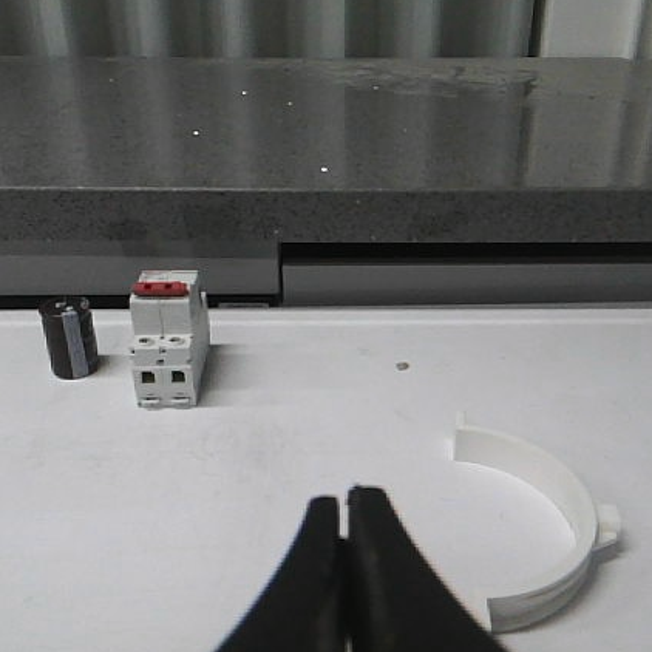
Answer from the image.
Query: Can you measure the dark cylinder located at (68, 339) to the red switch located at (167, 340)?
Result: approximately 0.079 m
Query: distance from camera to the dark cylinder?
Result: approximately 0.481 m
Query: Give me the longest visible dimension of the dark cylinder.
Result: approximately 0.053 m
